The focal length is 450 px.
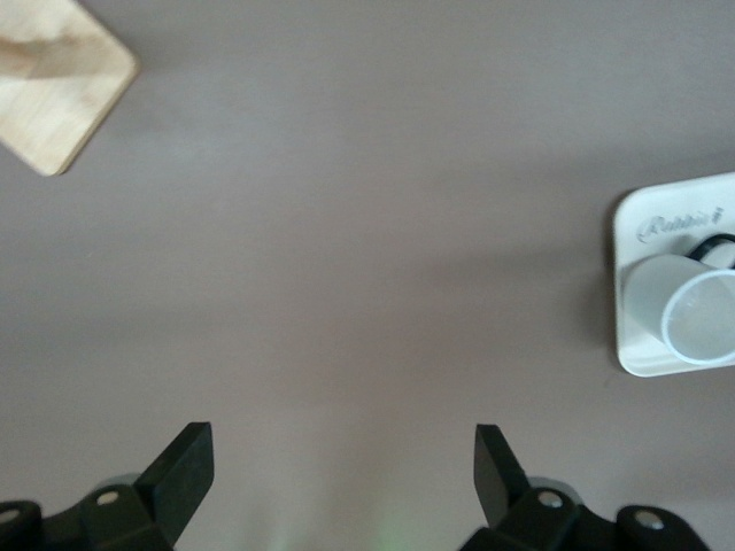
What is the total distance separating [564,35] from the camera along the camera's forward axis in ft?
1.41

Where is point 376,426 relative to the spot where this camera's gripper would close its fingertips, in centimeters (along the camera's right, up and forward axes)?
(1.7, -12.1, 39.4)

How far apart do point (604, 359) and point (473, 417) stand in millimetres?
170

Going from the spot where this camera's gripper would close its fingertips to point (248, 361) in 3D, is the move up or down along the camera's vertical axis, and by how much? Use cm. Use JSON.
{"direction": "down", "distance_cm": 3.5}

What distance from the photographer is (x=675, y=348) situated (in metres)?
0.44

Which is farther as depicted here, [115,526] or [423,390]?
[423,390]

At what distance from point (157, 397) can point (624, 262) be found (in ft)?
1.89

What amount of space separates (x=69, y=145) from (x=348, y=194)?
29.5 cm

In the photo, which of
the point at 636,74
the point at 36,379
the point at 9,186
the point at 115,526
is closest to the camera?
the point at 115,526

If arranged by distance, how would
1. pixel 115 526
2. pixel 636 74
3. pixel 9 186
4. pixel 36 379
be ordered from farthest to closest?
pixel 36 379 > pixel 9 186 > pixel 636 74 > pixel 115 526

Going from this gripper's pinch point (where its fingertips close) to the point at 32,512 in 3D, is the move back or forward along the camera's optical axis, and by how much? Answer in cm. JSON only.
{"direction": "back", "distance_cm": 6.5}

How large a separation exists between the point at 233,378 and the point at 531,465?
393 millimetres

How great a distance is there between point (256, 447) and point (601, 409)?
435 millimetres

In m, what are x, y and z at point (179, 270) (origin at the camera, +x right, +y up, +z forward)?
(-0.219, 0.011, 0.507)

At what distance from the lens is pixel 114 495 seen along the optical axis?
106mm

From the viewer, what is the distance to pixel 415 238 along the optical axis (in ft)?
1.61

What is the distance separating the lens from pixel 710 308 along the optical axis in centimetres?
47.6

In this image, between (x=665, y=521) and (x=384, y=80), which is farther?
(x=384, y=80)

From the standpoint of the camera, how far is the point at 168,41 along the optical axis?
44.0 centimetres

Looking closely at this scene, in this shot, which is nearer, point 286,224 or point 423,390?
point 286,224

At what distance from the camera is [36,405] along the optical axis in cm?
56.2

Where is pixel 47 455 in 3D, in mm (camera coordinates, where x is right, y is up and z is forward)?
(-428, -231, 584)

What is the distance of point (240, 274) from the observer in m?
0.51

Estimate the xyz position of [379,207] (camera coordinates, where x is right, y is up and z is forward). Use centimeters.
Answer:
(0.9, 7.9, 48.1)

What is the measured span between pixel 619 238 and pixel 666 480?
337 mm

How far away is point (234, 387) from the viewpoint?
0.55m

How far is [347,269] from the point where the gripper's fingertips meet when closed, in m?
0.35
